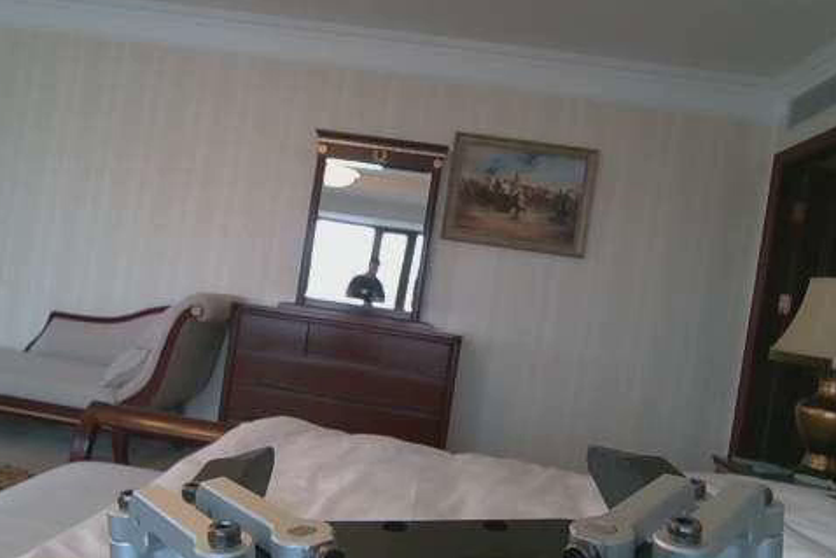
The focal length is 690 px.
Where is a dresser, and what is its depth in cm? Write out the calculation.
Location: (359, 373)
Edge pixels: (228, 360), (454, 387)
Span in pixels = sqrt((454 - 228)**2 + (387 - 360)**2) = 228 px
Actual span ~ 109.3 cm
Distance from the camera = focal length * actual span / span in pixels = 690 * 109.3 / 228 = 330.8 cm
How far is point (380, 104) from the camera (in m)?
3.73
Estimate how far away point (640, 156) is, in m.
3.66
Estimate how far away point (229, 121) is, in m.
3.77
